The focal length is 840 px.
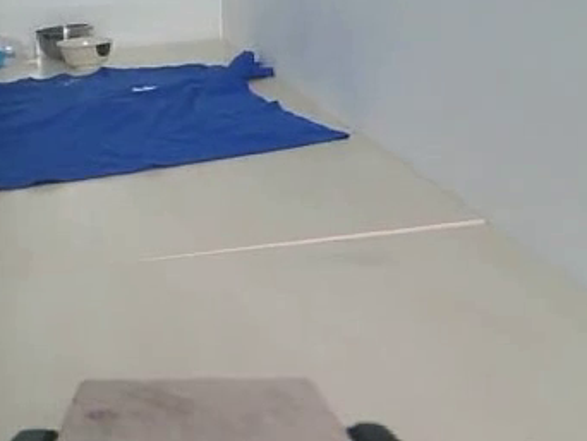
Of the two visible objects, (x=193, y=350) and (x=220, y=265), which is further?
(x=220, y=265)

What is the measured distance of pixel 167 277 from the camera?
2.324 ft

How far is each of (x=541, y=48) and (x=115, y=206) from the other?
43.2cm

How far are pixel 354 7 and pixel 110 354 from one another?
61.4 cm

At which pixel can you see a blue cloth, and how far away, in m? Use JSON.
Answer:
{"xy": [83, 120], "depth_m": 1.180}

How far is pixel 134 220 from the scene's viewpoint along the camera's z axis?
0.84 m

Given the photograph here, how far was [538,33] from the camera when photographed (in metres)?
0.70

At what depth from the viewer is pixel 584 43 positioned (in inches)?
25.62

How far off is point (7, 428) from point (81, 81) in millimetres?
963

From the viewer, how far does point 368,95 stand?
3.414 ft

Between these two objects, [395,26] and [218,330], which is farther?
[395,26]

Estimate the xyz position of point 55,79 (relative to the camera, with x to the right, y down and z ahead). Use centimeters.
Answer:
(-40.3, -24.0, 141.5)

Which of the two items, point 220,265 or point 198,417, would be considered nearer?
point 198,417

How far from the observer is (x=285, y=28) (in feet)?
4.33

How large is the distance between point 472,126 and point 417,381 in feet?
1.08

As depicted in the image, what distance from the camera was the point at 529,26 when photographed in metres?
0.71

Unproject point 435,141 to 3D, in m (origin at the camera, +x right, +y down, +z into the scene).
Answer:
(0.142, -0.080, 0.890)

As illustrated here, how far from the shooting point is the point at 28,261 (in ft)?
2.45
